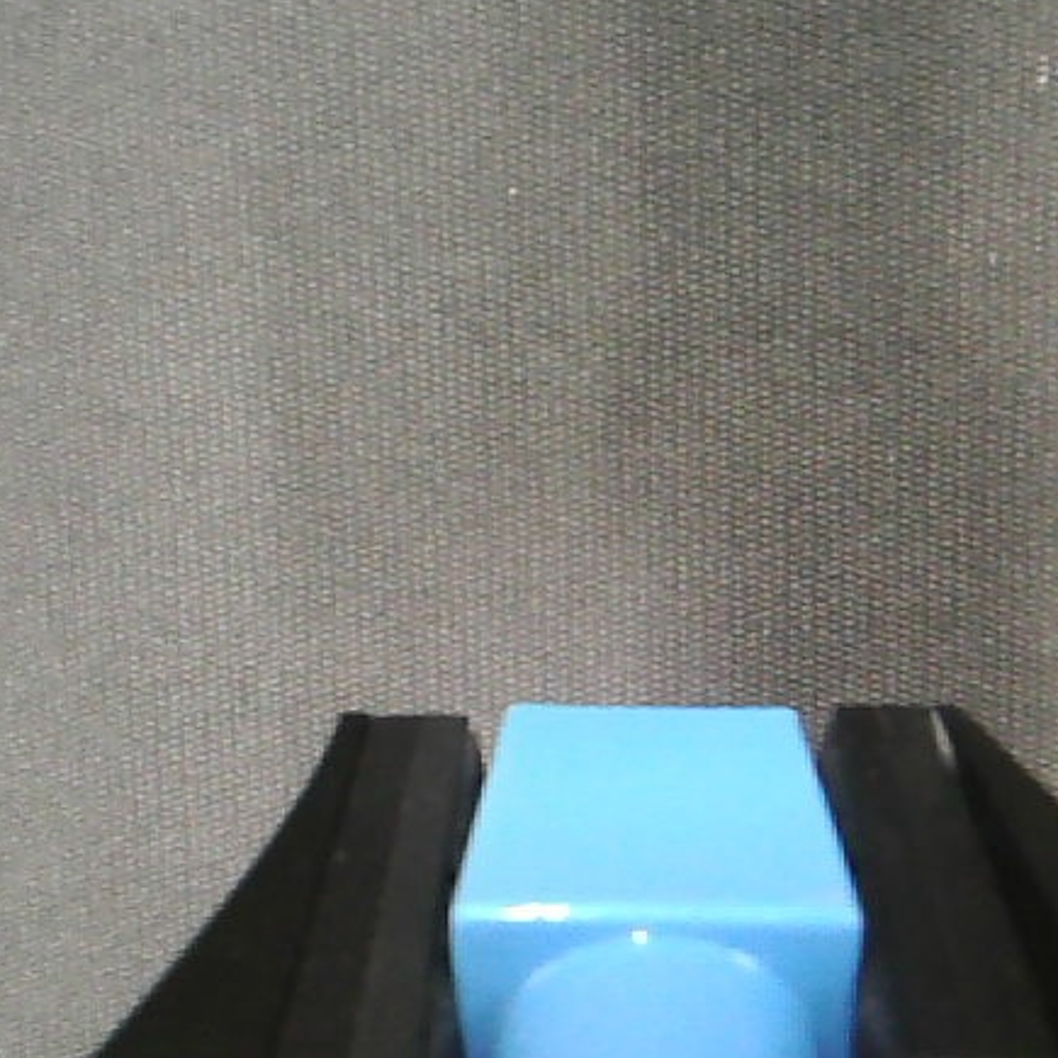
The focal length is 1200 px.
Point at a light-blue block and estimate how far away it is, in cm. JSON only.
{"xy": [660, 918], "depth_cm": 8.2}
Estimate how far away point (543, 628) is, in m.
0.209
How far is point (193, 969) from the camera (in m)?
0.078
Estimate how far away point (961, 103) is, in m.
0.196
